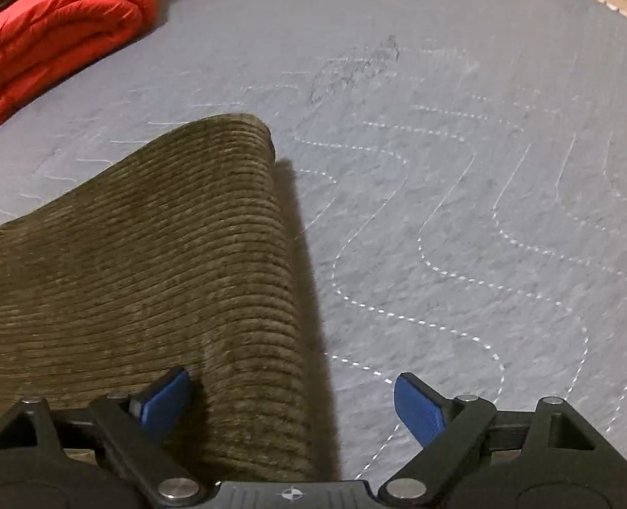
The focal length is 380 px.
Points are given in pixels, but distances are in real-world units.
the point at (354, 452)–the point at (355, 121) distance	249 mm
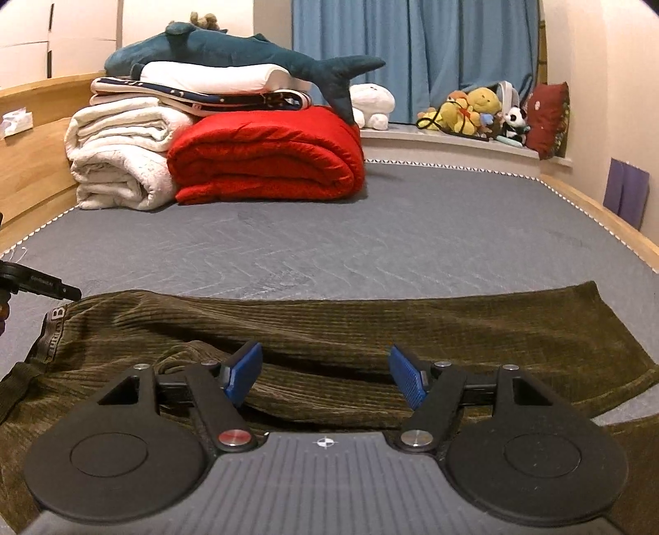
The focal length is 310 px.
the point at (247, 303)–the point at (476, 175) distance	1114 mm
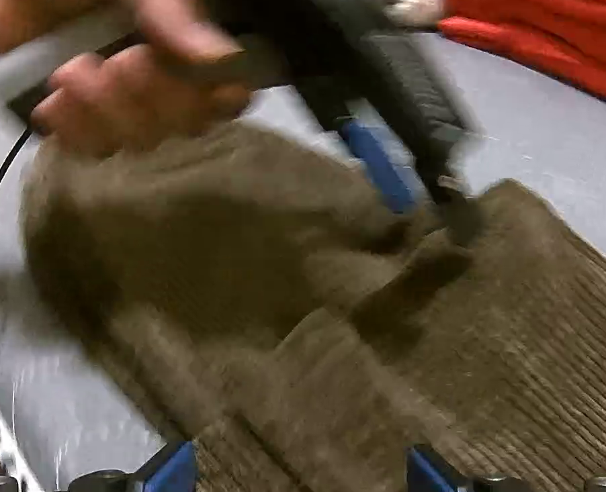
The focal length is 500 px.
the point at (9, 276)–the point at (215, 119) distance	202 mm
